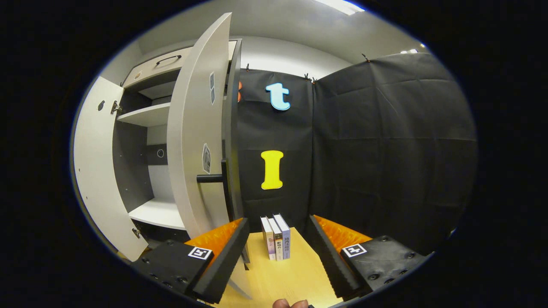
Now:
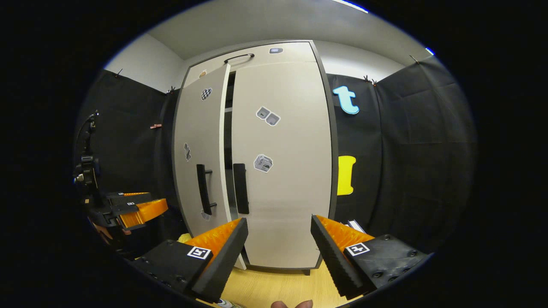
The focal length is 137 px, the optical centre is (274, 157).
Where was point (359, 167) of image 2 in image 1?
[288, 161]
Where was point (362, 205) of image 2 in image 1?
[293, 199]
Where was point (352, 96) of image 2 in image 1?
[285, 92]
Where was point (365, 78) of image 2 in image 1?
[306, 75]
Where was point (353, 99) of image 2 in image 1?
[285, 96]
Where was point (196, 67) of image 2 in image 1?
[137, 68]
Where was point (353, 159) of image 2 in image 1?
[281, 153]
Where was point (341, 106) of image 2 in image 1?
[271, 102]
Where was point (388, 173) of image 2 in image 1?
[319, 167]
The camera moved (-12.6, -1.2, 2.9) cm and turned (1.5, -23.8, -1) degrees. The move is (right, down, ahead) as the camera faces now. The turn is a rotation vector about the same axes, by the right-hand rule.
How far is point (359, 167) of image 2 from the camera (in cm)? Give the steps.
Match in image 1: (288, 161)
Lens distortion: too large to triangulate
Depth by eye: about 90.7 cm
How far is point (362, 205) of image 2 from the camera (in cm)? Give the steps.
Match in image 1: (293, 199)
Lens distortion: too large to triangulate
Depth by eye: about 89.9 cm
